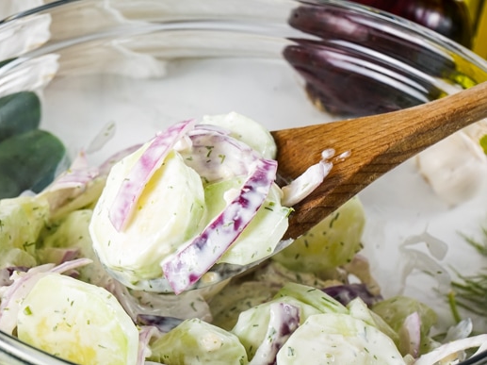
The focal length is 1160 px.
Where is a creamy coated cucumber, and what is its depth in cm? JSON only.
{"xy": [149, 219], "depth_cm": 38.8}
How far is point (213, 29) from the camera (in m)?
0.504
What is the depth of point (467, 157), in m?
0.475
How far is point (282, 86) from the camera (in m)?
0.517
